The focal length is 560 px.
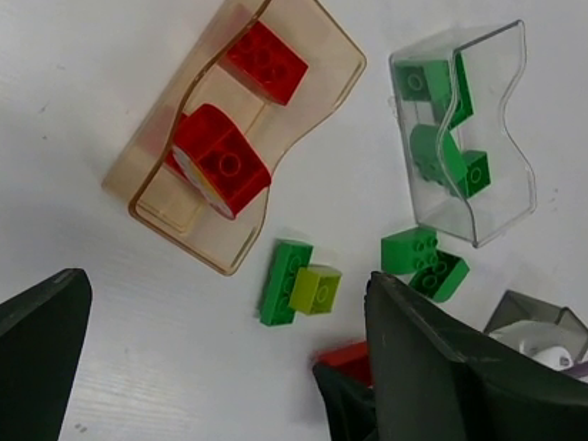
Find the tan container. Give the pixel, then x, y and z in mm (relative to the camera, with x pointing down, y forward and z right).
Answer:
(318, 32), at (-116, 347, 15)

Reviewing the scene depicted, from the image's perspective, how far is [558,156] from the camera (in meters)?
0.613

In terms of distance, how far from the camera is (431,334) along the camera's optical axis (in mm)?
98

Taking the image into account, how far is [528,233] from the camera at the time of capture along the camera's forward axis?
0.615 metres

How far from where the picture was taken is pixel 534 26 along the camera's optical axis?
54.2cm

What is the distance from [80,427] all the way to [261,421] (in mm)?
152

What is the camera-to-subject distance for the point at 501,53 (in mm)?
504

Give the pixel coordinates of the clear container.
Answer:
(503, 87)

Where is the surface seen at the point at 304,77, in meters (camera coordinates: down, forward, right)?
(-0.100, 0.398, 0.007)

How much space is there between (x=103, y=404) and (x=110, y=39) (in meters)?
0.239

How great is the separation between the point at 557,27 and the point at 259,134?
347 mm

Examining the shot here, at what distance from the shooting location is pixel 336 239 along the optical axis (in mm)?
459

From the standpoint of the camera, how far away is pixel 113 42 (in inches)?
12.63

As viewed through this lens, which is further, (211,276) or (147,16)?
(211,276)

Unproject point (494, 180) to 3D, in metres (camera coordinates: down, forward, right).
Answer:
(-0.036, 0.525, 0.180)

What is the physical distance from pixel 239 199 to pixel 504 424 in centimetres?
26.3

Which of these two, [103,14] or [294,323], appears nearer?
[103,14]

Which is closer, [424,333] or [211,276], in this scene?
[424,333]

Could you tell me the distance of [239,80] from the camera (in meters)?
0.372
